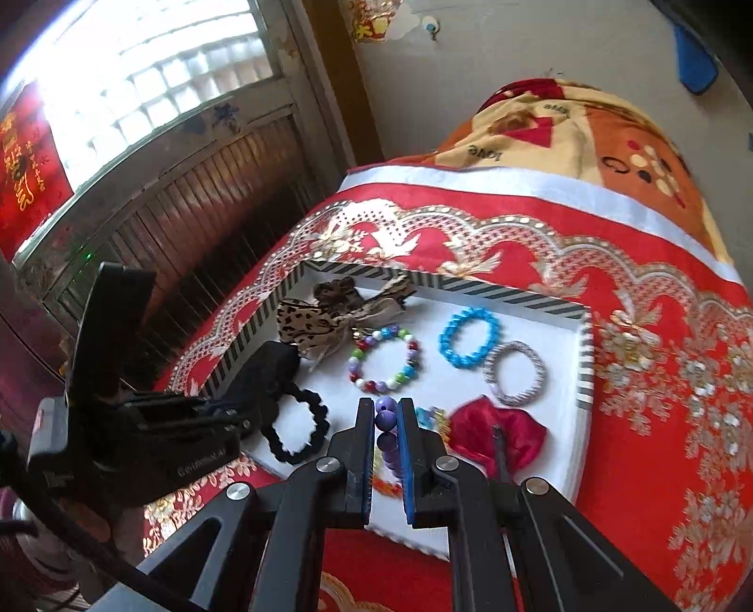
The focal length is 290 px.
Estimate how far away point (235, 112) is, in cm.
38.9
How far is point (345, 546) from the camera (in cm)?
17.6
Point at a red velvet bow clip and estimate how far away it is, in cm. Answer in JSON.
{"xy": [471, 423], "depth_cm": 20.4}
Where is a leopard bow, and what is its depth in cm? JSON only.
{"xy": [307, 326], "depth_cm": 26.9}
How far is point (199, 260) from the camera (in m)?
0.467
